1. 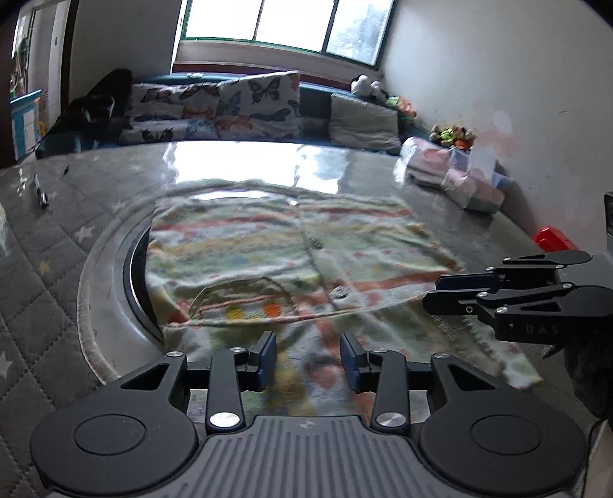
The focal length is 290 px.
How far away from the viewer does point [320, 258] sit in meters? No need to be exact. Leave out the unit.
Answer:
0.27
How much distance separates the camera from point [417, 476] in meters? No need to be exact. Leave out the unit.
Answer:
0.04
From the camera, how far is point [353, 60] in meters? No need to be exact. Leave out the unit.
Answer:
2.40
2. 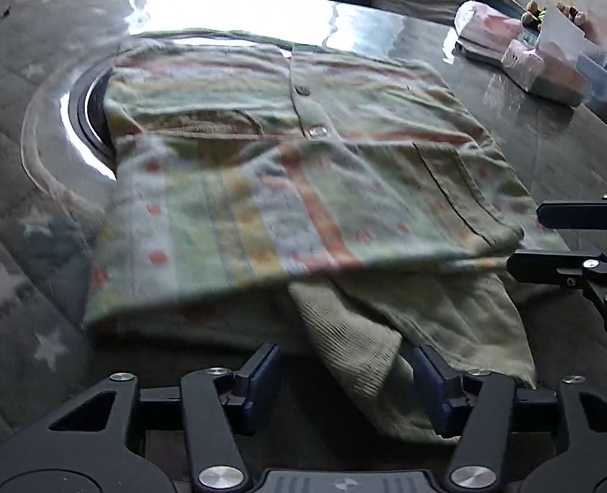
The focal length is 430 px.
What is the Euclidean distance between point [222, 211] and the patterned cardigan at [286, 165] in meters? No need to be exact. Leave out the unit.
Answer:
0.06
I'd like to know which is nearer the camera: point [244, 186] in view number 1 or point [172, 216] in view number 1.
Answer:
point [172, 216] in view number 1
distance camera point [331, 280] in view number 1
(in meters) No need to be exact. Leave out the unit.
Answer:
0.25
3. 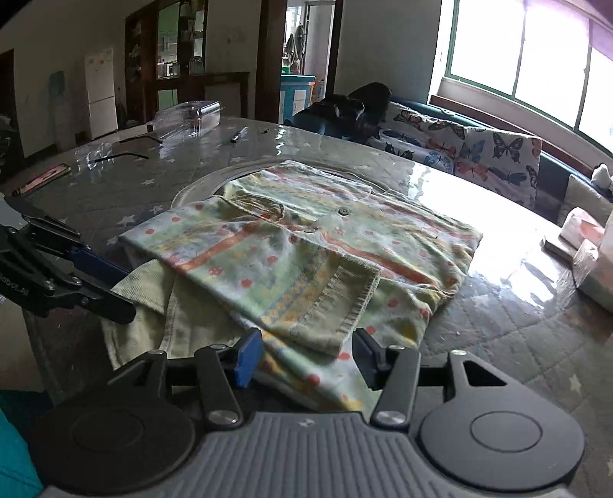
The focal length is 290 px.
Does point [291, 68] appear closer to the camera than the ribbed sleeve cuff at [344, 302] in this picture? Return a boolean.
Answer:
false
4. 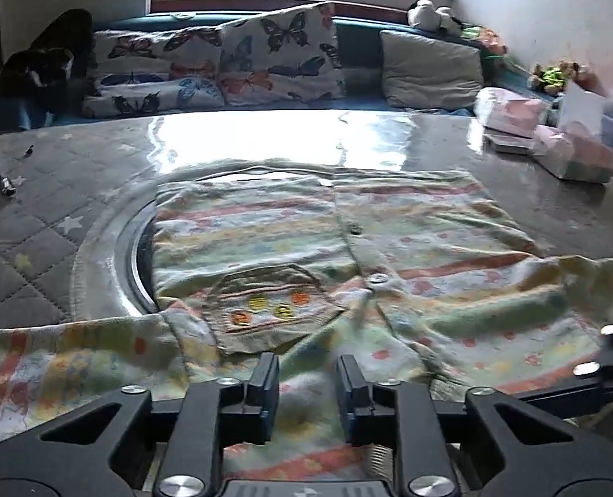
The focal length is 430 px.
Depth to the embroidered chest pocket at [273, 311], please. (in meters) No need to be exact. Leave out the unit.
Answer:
0.27
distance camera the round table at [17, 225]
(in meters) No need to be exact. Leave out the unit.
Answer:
0.32
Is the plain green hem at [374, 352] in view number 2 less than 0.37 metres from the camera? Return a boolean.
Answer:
true
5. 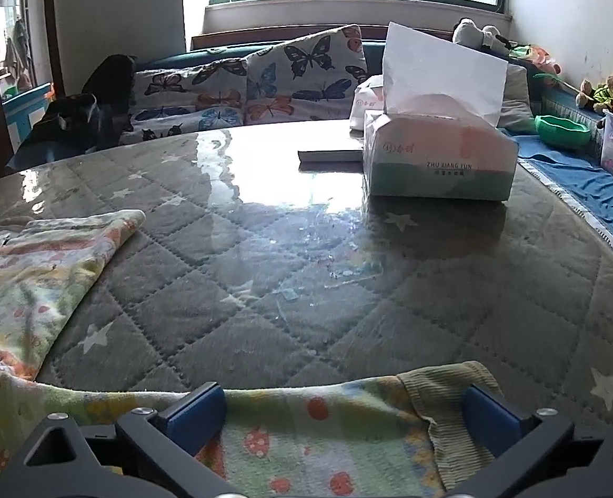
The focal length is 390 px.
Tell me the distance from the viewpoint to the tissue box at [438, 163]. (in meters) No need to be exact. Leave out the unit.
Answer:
0.28
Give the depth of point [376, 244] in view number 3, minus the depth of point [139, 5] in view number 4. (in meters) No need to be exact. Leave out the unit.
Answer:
-1.43
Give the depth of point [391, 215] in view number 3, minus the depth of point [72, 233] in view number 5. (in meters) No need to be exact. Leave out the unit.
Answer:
0.07
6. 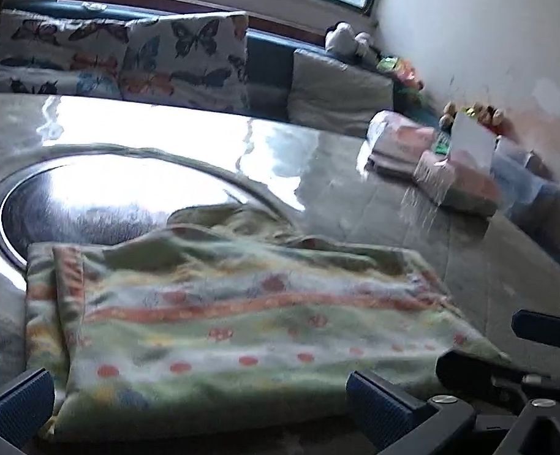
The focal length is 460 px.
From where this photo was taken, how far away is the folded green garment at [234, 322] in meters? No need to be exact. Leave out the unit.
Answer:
0.25
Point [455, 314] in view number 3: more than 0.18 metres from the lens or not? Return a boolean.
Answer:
true
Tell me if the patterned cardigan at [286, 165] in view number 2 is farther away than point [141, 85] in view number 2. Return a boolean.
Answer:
false
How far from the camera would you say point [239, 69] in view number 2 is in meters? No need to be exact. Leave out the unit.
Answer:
0.36
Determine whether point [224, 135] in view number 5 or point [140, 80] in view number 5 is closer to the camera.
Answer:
point [224, 135] in view number 5
